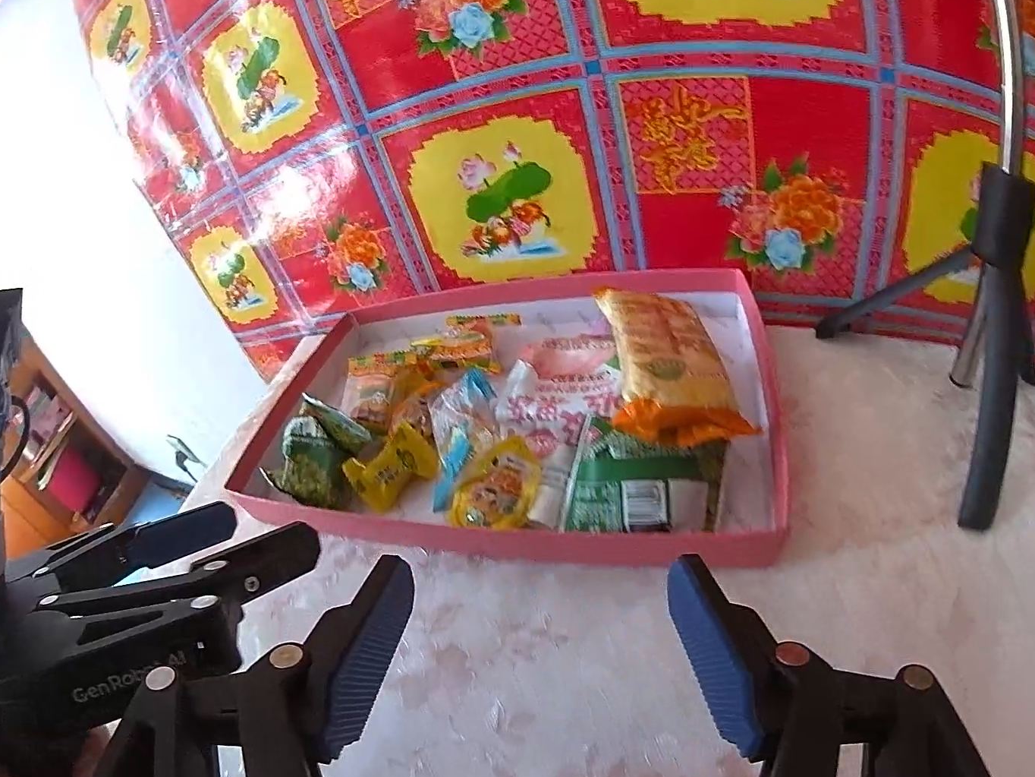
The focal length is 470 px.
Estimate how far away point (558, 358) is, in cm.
22.0
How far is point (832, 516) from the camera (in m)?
0.17
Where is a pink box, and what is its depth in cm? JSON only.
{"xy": [556, 305], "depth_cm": 28.6}
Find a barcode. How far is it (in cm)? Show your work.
Pixel: (645, 497)
Opposite edges: (644, 480), (647, 531)
Apparent size = √((647 − 644)² + (531 − 480)²) = 51 px
True size ≈ 1.8 cm
Distance = focal length × true size ÷ apparent size = 470 × 1.8 ÷ 51 = 16.6 cm
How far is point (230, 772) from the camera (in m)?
0.14
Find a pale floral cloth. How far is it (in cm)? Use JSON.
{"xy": [539, 761], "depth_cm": 13.2}
